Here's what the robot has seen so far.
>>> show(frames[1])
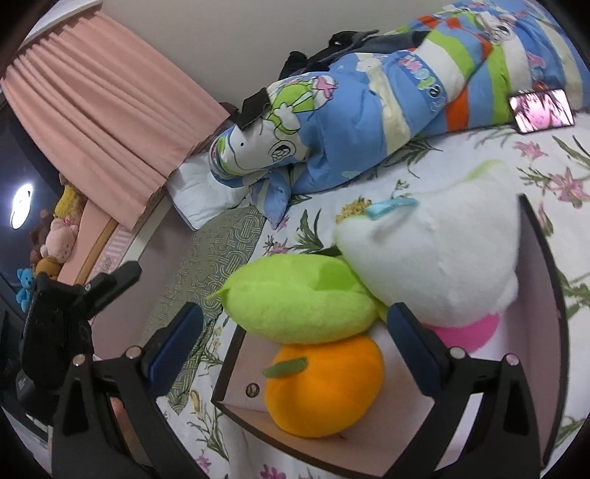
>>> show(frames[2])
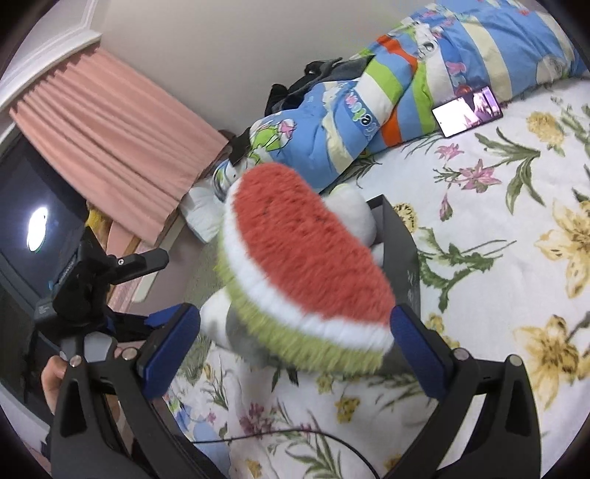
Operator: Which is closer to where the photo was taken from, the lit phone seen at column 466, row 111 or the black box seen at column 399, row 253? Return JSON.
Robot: {"value": "black box"}
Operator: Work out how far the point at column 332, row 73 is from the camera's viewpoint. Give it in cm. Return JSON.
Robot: {"value_cm": 69.8}
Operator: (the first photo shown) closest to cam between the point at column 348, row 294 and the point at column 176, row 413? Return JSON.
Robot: {"value": "point at column 348, row 294"}
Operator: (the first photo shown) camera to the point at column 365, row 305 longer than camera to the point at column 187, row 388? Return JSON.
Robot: {"value": false}
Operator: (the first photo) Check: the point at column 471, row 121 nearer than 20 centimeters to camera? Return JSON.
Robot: {"value": false}
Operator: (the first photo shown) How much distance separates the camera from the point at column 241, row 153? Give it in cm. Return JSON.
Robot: {"value_cm": 46.0}
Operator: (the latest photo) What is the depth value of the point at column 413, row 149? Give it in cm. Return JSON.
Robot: {"value_cm": 43.6}
